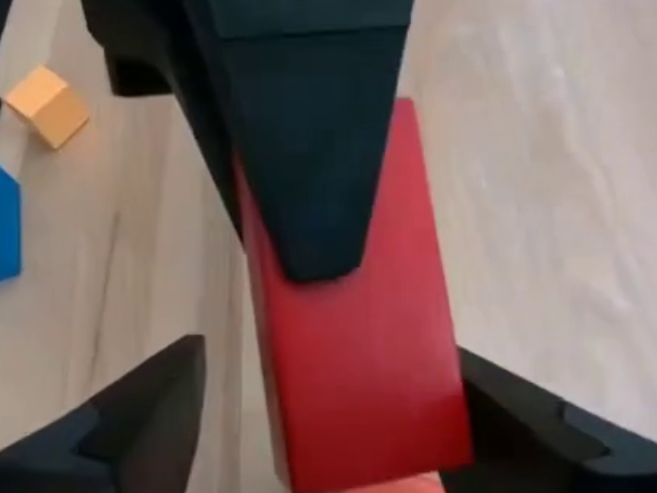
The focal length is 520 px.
distance camera to the surface at (448, 45): 299 mm
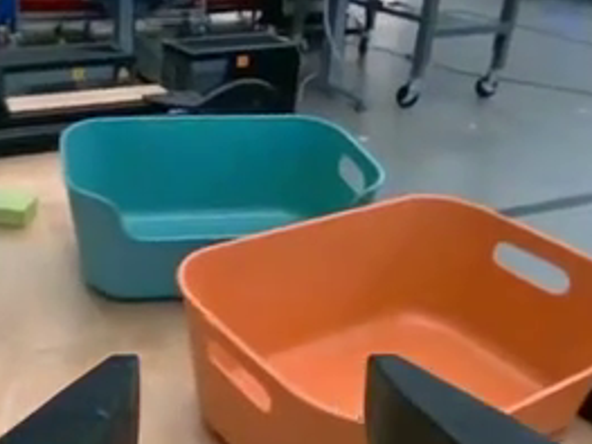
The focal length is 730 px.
distance camera to the surface at (178, 43): 2640 mm
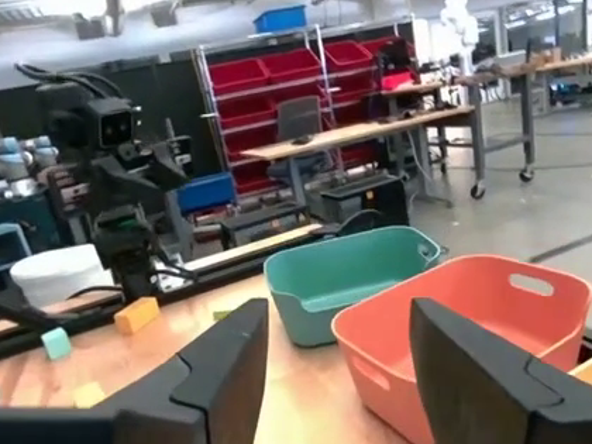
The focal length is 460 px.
distance camera to the surface at (220, 102): 4261 mm
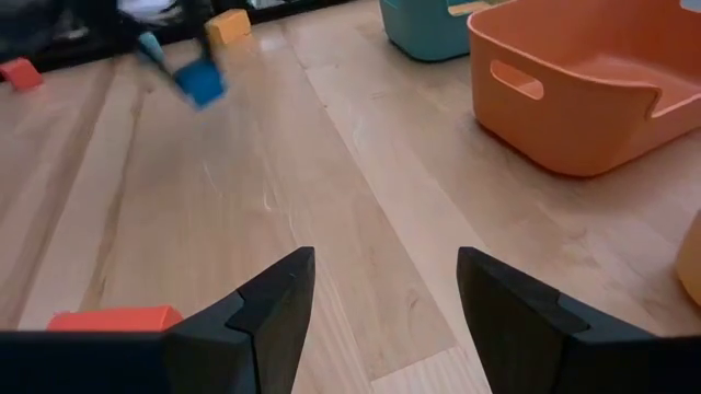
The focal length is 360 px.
distance camera to the surface at (119, 282): 226 mm
